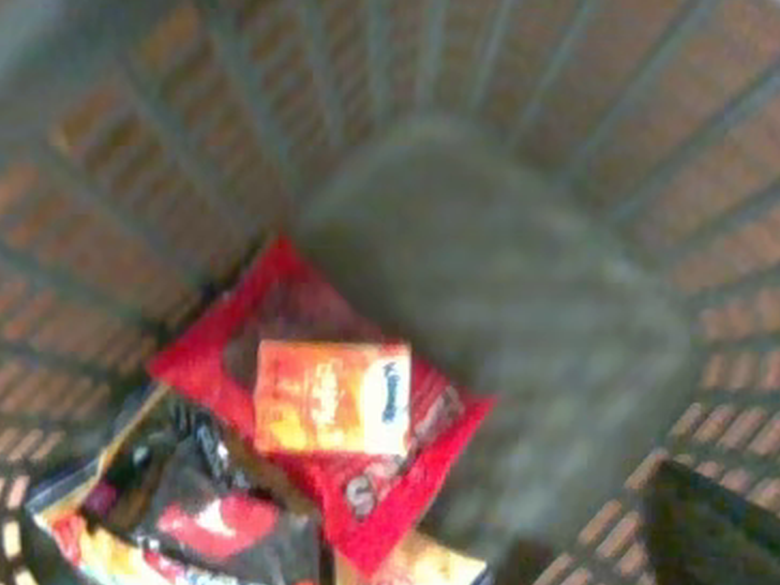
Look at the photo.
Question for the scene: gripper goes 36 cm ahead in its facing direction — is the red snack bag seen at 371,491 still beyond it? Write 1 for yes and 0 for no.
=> 0
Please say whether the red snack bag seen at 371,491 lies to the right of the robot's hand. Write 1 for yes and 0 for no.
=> 1
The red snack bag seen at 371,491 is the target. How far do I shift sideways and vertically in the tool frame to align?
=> right 2.8 cm and down 18.4 cm
